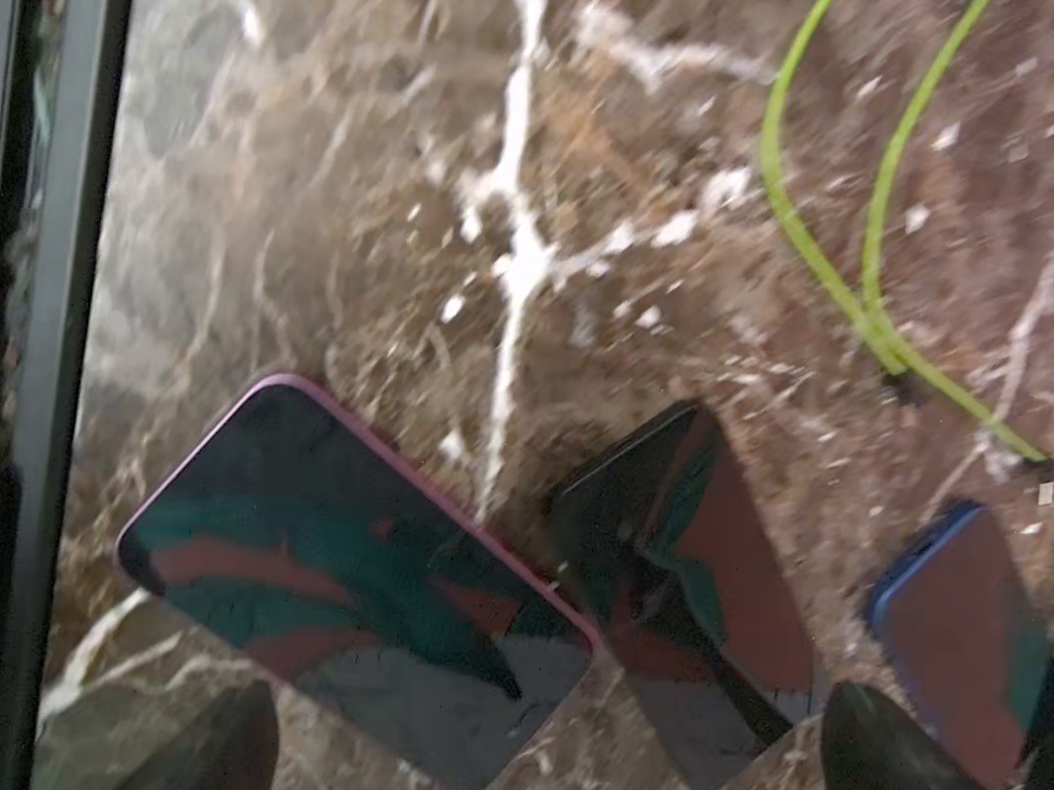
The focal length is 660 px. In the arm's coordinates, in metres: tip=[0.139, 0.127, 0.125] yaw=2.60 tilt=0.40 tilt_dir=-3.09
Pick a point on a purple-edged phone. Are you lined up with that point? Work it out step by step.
Purple-edged phone: at (297, 539)
Spot straight below the gripper: (416, 425)
Gap right in the image ≈ -0.037 m
Gap up in the image ≈ -0.028 m
Image right, in the arm's axes = (cos(yaw), sin(yaw)) = (cos(2.60), sin(2.60)) = (-0.857, 0.516)
Image up, in the arm's axes = (-sin(yaw), cos(yaw)) = (-0.516, -0.857)
Move = gap right × image right + gap up × image up = -0.037 × (-0.857, 0.516) + (-0.028) × (-0.516, -0.857) = (0.046, 0.005) m
Target = tip + move = (0.139, 0.127) + (0.046, 0.005) = (0.185, 0.132) m
Length of the move = √(0.046² + 0.005²) = 0.046 m
Lined up (within 0.02 m)? 0.046 ≥ 0.02, so no
